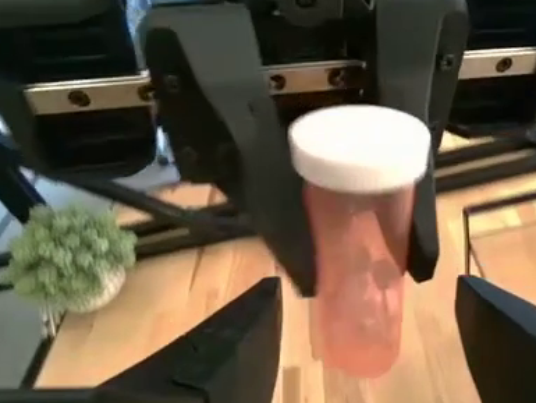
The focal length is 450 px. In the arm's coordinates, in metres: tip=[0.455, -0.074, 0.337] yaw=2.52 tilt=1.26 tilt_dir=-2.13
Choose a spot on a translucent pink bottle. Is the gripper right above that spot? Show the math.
Translucent pink bottle: pixel (359, 144)
Going straight down, the gripper lands at: (376, 293)
Gap right in the picture ≈ 0.003 m
Gap up in the picture ≈ 0.003 m
Picture right, in the arm's axes = (cos(yaw), sin(yaw)) = (cos(2.52), sin(2.52)) = (-0.813, 0.582)
Picture up, in the arm's axes = (-sin(yaw), cos(yaw)) = (-0.582, -0.813)
Move = gap right × picture right + gap up × picture up = 0.003 × (-0.813, 0.582) + 0.003 × (-0.582, -0.813) = (-0.004, -0.001) m
New position = tip + move = (0.455, -0.074) + (-0.004, -0.001) = (0.451, -0.075) m
Distance to move = √((-0.004)² + (-0.001)²) = 0.004 m
Lined up (within 0.02 m)? 0.004 < 0.02, so yes
